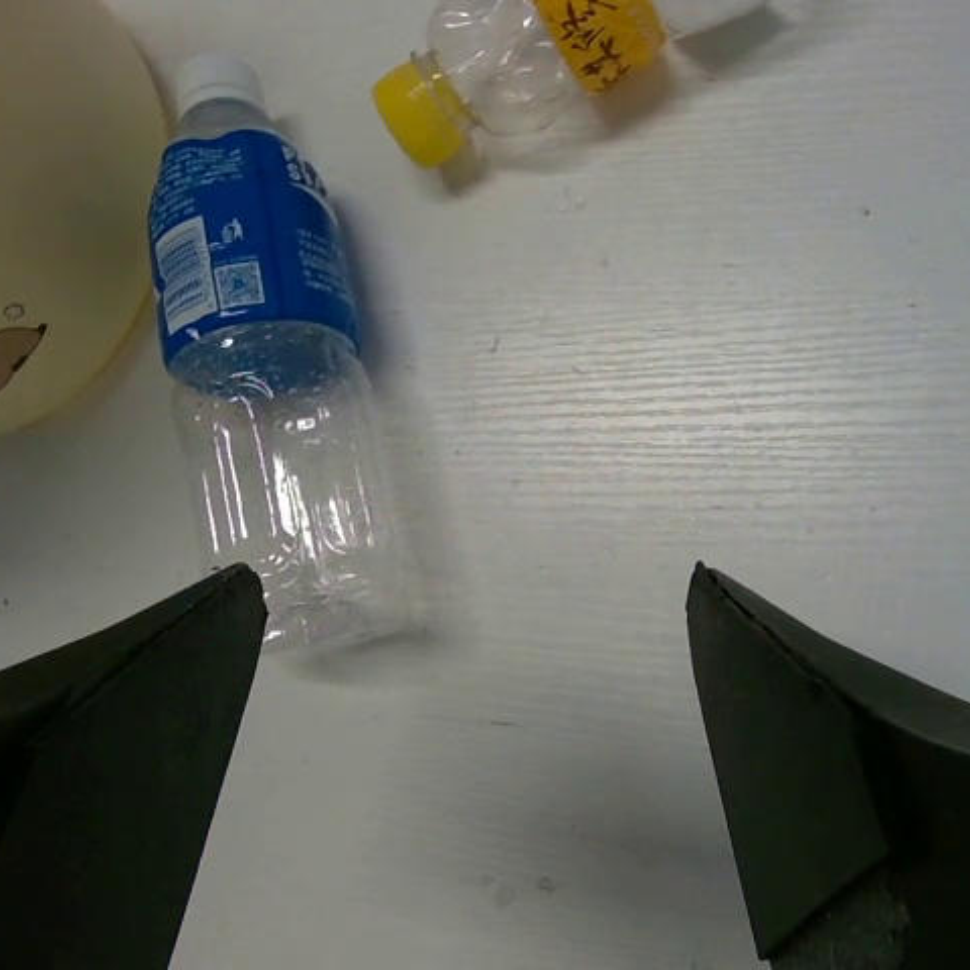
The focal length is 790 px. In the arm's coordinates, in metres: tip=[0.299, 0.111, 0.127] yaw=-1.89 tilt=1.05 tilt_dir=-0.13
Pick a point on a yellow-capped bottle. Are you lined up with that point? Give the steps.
Yellow-capped bottle: pixel (504, 65)
Going straight down, the gripper lands at: (598, 591)
Offset right in the image ≈ -0.023 m
Offset up in the image ≈ 0.168 m
Image right, in the arm's axes = (cos(yaw), sin(yaw)) = (cos(-1.89), sin(-1.89)) = (-0.314, -0.949)
Image up, in the arm's axes = (-sin(yaw), cos(yaw)) = (0.949, -0.314)
Move = offset right · image right + offset up · image up = -0.023 · (-0.314, -0.949) + 0.168 · (0.949, -0.314) = (0.167, -0.031) m
Target = tip + move = (0.299, 0.111) + (0.167, -0.031) = (0.466, 0.080) m
Length of the move = √(0.167² + (-0.031)²) = 0.170 m
Lined up (within 0.02 m)? 0.170 ≥ 0.02, so no
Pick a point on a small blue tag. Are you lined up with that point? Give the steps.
Small blue tag: pixel (245, 231)
Going straight down, the gripper lands at: (598, 591)
Offset right in the image ≈ -0.096 m
Offset up in the image ≈ 0.108 m
Image right, in the arm's axes = (cos(yaw), sin(yaw)) = (cos(-1.89), sin(-1.89)) = (-0.314, -0.949)
Image up, in the arm's axes = (-sin(yaw), cos(yaw)) = (0.949, -0.314)
Move = offset right · image right + offset up · image up = -0.096 · (-0.314, -0.949) + 0.108 · (0.949, -0.314) = (0.133, 0.057) m
Target = tip + move = (0.299, 0.111) + (0.133, 0.057) = (0.432, 0.168) m
Length of the move = √(0.133² + 0.057²) = 0.145 m
Lined up (within 0.02 m)? 0.145 ≥ 0.02, so no
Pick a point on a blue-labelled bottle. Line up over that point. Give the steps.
Blue-labelled bottle: pixel (257, 322)
Going straight down, the gripper lands at: (598, 591)
Offset right in the image ≈ -0.090 m
Offset up in the image ≈ 0.079 m
Image right, in the arm's axes = (cos(yaw), sin(yaw)) = (cos(-1.89), sin(-1.89)) = (-0.314, -0.949)
Image up, in the arm's axes = (-sin(yaw), cos(yaw)) = (0.949, -0.314)
Move = offset right · image right + offset up · image up = -0.090 · (-0.314, -0.949) + 0.079 · (0.949, -0.314) = (0.103, 0.061) m
Target = tip + move = (0.299, 0.111) + (0.103, 0.061) = (0.402, 0.172) m
Length of the move = √(0.103² + 0.061²) = 0.120 m
Lined up to begin with (within 0.02 m)? 0.120 ≥ 0.02, so no
